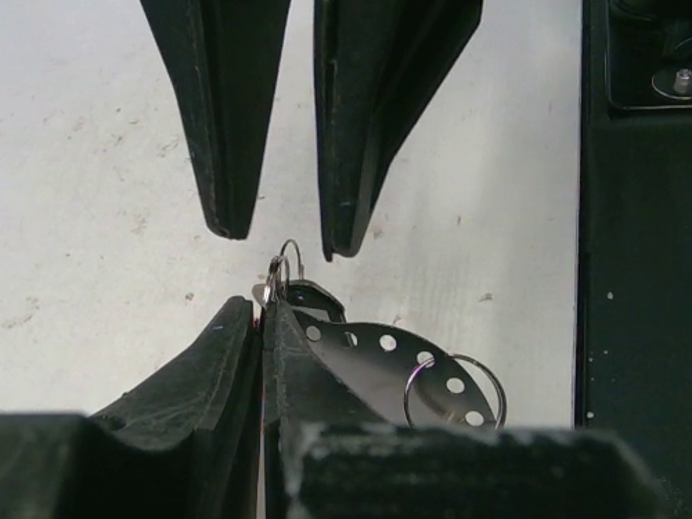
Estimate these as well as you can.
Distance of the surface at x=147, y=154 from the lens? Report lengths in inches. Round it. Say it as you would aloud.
sixteen inches

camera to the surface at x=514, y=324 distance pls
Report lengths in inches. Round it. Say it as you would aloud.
eleven inches

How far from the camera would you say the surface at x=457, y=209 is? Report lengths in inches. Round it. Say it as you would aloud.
thirteen inches

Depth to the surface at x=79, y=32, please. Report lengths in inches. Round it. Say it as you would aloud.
twenty-three inches

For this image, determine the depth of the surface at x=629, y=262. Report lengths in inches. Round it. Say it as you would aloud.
eleven inches

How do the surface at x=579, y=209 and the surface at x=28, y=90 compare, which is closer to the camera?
the surface at x=579, y=209

